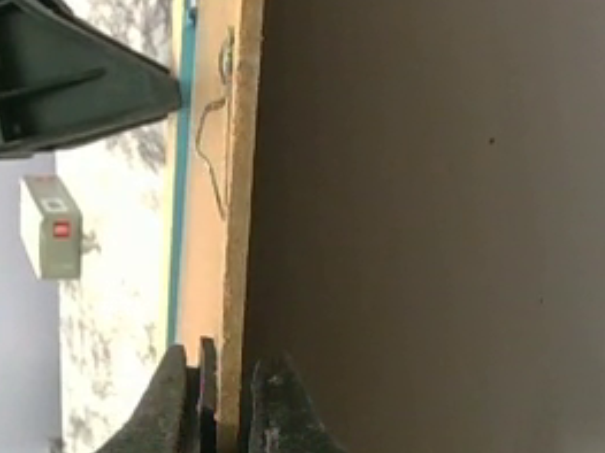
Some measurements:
The distance from the camera to the spot at (x=159, y=56) is 490 millimeters.
When the spot at (x=3, y=382) and the spot at (x=81, y=382) are compared by camera distance, the farther is the spot at (x=3, y=382).
The spot at (x=102, y=49) appears at a camera distance of 388 millimeters.
The spot at (x=194, y=442) sits 101 millimeters from the camera.
From the lens, the spot at (x=240, y=148) is about 113 millimeters away.
In this image, the depth of the spot at (x=72, y=5) is roughly 713 millimeters.
